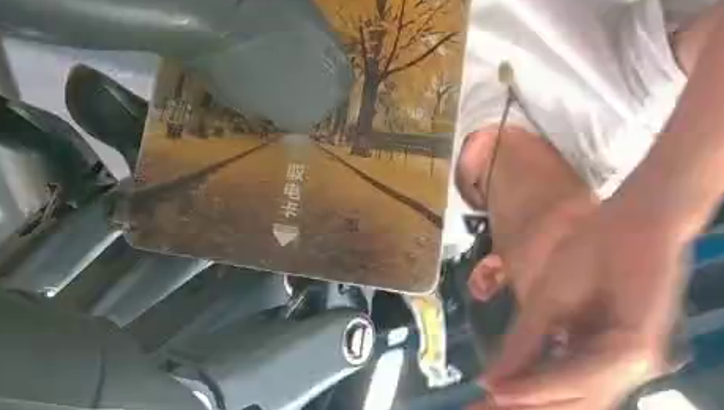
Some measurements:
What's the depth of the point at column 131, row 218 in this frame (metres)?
About 0.118 metres
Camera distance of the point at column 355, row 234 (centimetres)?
About 12.2 centimetres
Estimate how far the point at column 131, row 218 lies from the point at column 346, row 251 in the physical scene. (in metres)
About 0.038 metres
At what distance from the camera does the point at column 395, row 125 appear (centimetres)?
About 12.3 centimetres
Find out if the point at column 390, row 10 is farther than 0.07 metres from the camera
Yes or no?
Yes
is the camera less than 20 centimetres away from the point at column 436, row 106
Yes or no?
Yes
